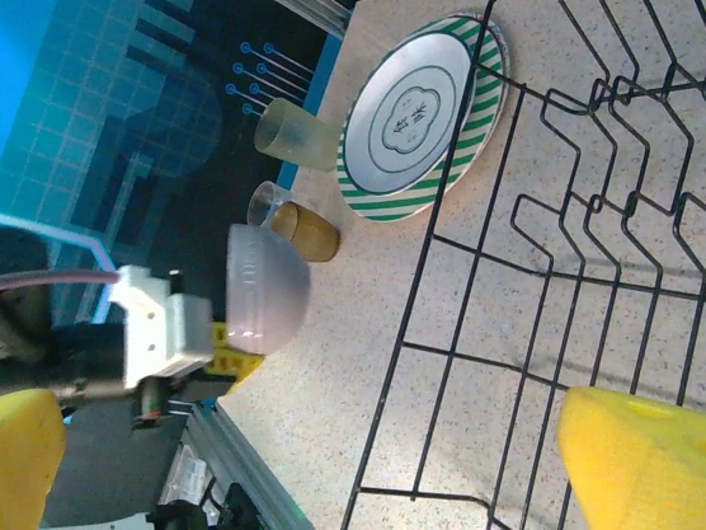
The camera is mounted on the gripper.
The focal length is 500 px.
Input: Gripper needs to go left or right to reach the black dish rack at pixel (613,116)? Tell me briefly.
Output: Looks like right.
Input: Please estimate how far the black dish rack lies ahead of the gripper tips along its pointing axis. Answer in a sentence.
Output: It's 31.1 cm.
